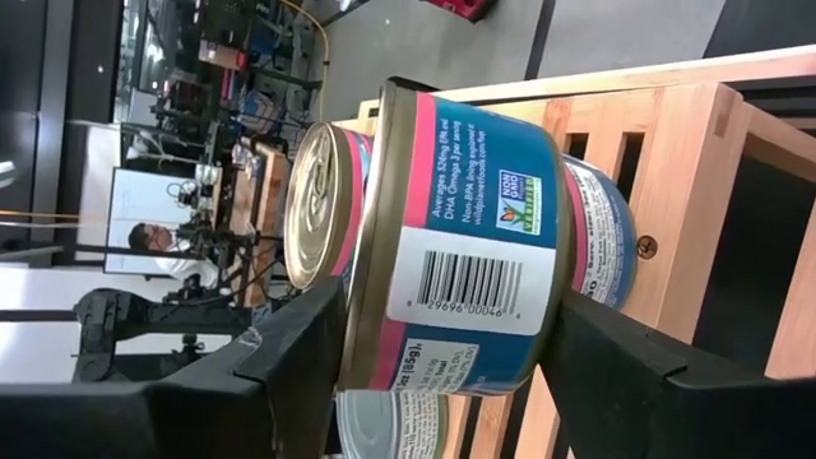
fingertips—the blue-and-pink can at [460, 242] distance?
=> 1.2 inches
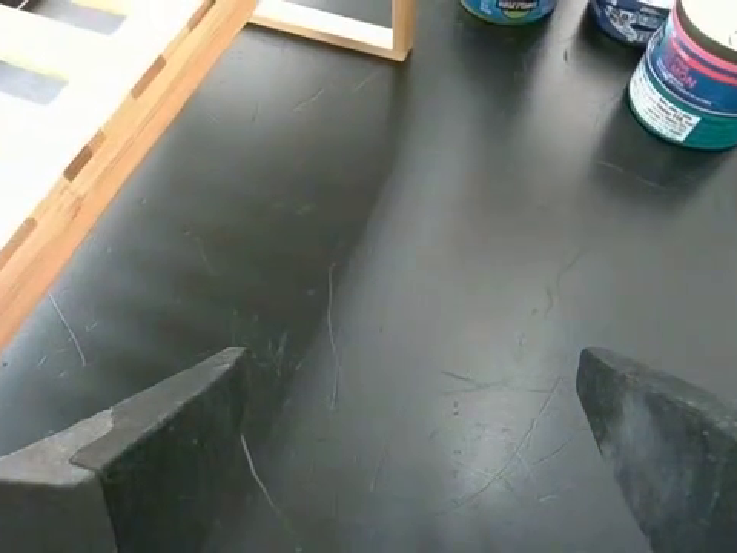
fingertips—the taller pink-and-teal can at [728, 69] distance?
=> 10.8 inches
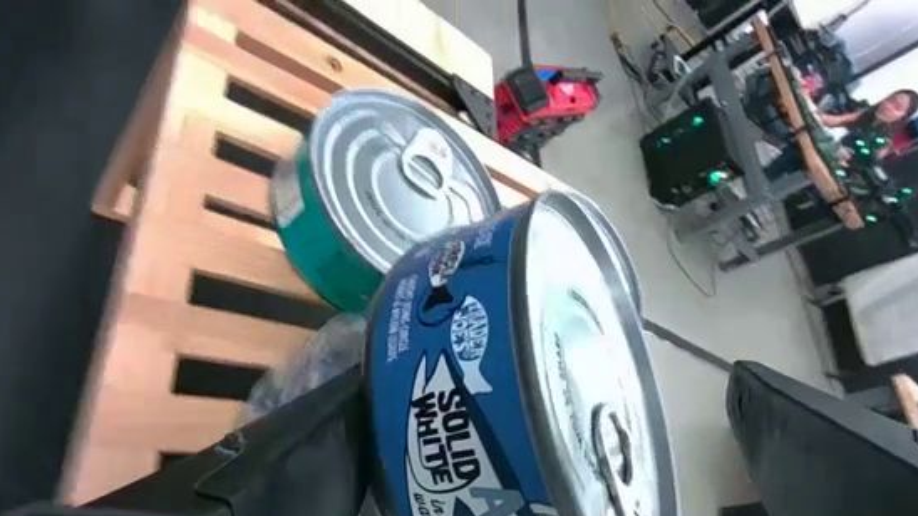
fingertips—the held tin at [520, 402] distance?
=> 1.3 inches
